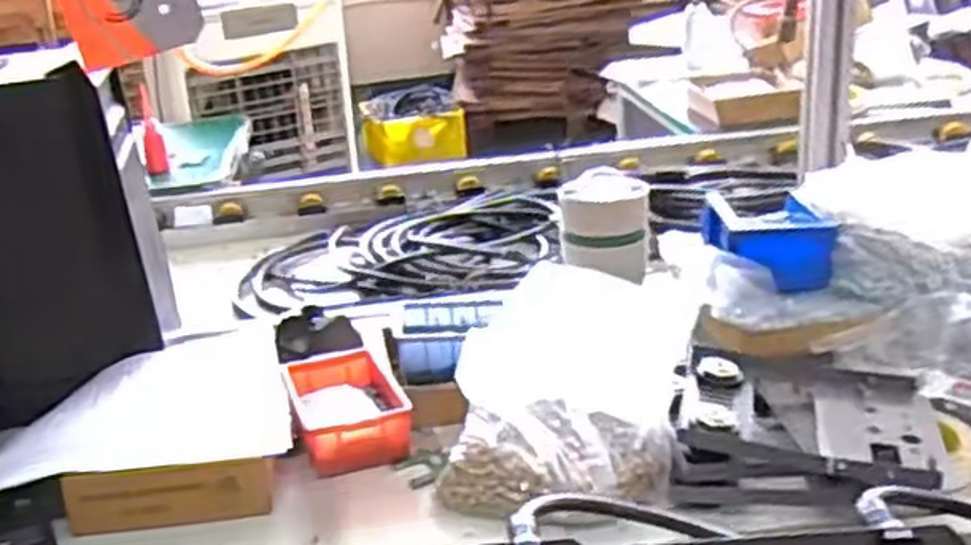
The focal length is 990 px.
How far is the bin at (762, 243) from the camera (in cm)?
103.5
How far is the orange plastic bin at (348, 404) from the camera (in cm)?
94.3
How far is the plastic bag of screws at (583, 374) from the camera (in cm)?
79.0
